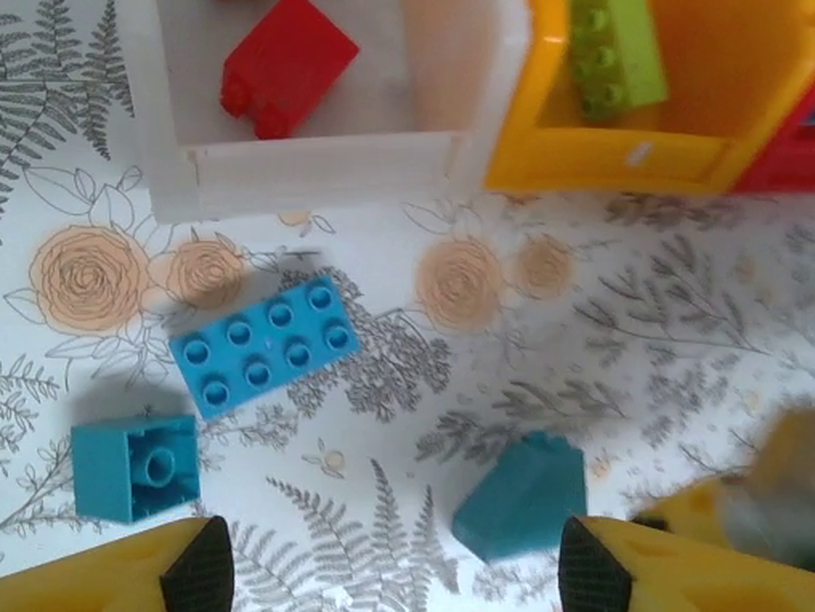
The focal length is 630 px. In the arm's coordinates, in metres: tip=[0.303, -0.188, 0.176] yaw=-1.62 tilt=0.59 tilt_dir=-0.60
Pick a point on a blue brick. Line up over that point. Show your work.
Blue brick: at (259, 349)
Where the gripper would land: (263, 422)
Gap right in the image ≈ -0.004 m
Gap up in the image ≈ 0.029 m
Image right, in the arm's axes = (cos(yaw), sin(yaw)) = (cos(-1.62), sin(-1.62)) = (-0.049, -0.999)
Image up, in the arm's axes = (-sin(yaw), cos(yaw)) = (0.999, -0.049)
Move = gap right × image right + gap up × image up = -0.004 × (-0.049, -0.999) + 0.029 × (0.999, -0.049) = (0.029, 0.003) m
Goal = tip + move = (0.303, -0.188) + (0.029, 0.003) = (0.332, -0.185) m
Distance to move = √(0.029² + 0.003²) = 0.029 m
Already lined up (within 0.02 m)? 0.029 ≥ 0.02, so no
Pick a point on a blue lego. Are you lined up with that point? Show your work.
Blue lego: at (515, 513)
Where the gripper would land: (263, 422)
Gap right in the image ≈ 0.093 m
Gap up in the image ≈ -0.036 m
Image right, in the arm's axes = (cos(yaw), sin(yaw)) = (cos(-1.62), sin(-1.62)) = (-0.049, -0.999)
Image up, in the arm's axes = (-sin(yaw), cos(yaw)) = (0.999, -0.049)
Move = gap right × image right + gap up × image up = 0.093 × (-0.049, -0.999) + (-0.036) × (0.999, -0.049) = (-0.041, -0.091) m
Goal = tip + move = (0.303, -0.188) + (-0.041, -0.091) = (0.262, -0.279) m
Distance to move = √((-0.041)² + (-0.091)²) = 0.100 m
Lined up (within 0.02 m)? 0.100 ≥ 0.02, so no
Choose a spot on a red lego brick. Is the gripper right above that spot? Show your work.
Red lego brick: at (279, 74)
Where the gripper would land: (263, 422)
Gap right in the image ≈ 0.002 m
Gap up in the image ≈ 0.124 m
Image right, in the arm's axes = (cos(yaw), sin(yaw)) = (cos(-1.62), sin(-1.62)) = (-0.049, -0.999)
Image up, in the arm's axes = (-sin(yaw), cos(yaw)) = (0.999, -0.049)
Move = gap right × image right + gap up × image up = 0.002 × (-0.049, -0.999) + 0.124 × (0.999, -0.049) = (0.124, -0.008) m
Goal = tip + move = (0.303, -0.188) + (0.124, -0.008) = (0.427, -0.196) m
Distance to move = √(0.124² + (-0.008)²) = 0.124 m
Lined up (within 0.02 m)? 0.124 ≥ 0.02, so no
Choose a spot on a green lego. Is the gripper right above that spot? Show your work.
Green lego: at (615, 50)
Where the gripper would land: (263, 422)
Gap right in the image ≈ 0.143 m
Gap up in the image ≈ 0.152 m
Image right, in the arm's axes = (cos(yaw), sin(yaw)) = (cos(-1.62), sin(-1.62)) = (-0.049, -0.999)
Image up, in the arm's axes = (-sin(yaw), cos(yaw)) = (0.999, -0.049)
Move = gap right × image right + gap up × image up = 0.143 × (-0.049, -0.999) + 0.152 × (0.999, -0.049) = (0.145, -0.150) m
Goal = tip + move = (0.303, -0.188) + (0.145, -0.150) = (0.448, -0.338) m
Distance to move = √(0.145² + (-0.150)²) = 0.209 m
Lined up (within 0.02 m)? 0.209 ≥ 0.02, so no
